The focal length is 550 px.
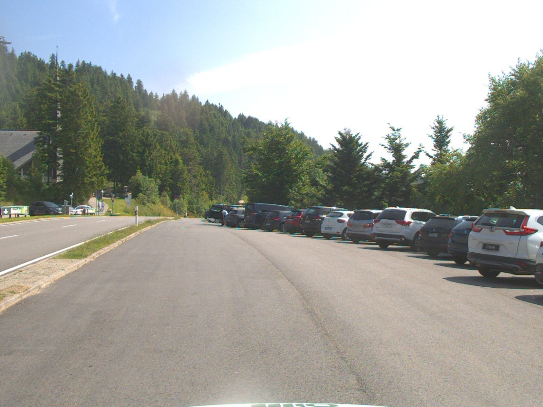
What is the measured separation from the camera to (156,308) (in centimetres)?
782

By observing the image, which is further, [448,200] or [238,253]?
[448,200]

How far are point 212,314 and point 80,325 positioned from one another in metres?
1.75

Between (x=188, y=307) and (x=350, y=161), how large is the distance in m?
36.1

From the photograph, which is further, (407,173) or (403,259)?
(407,173)

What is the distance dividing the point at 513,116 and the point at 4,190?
7400 centimetres

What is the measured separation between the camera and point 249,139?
60661mm

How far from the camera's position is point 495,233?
12381mm

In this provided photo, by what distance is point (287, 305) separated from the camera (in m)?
8.20

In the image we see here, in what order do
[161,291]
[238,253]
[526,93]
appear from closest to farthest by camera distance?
[161,291], [238,253], [526,93]

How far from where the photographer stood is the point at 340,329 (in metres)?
6.77

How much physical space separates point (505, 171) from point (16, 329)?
26.4 m

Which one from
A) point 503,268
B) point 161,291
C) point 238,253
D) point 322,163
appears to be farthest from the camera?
point 322,163

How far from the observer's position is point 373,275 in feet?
40.7

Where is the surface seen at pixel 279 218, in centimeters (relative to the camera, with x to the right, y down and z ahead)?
(54, 95, 3667)

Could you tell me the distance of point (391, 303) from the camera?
8633 mm

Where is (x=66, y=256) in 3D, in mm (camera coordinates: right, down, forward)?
(-5066, 1255, 13477)

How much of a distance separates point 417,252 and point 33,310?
15.5 meters

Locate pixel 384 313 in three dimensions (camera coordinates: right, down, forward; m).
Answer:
(1.61, 1.49, 7.80)

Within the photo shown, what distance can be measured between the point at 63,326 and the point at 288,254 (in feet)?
35.0

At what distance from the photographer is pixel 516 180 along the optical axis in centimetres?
2563

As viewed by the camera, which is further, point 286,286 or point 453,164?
point 453,164

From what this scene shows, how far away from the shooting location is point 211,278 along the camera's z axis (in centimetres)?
1109
